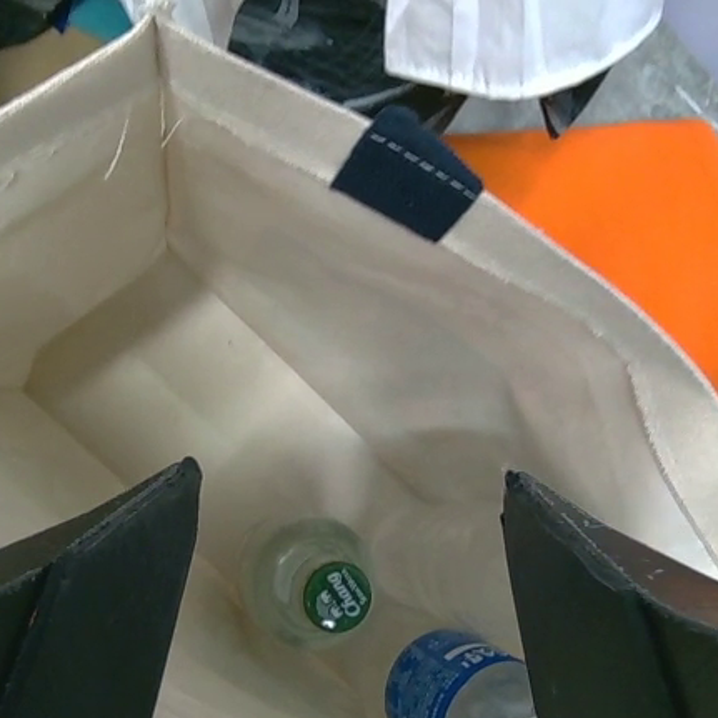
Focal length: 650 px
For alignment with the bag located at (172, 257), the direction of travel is left.
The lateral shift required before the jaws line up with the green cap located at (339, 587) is 0.3 in to the left.
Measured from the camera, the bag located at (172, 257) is 15.9 in away.
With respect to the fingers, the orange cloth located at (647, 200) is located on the right.
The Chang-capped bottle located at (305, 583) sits 4.6 in from the gripper's fingertips.
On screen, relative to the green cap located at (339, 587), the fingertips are higher.
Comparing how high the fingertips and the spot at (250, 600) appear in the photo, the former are higher.
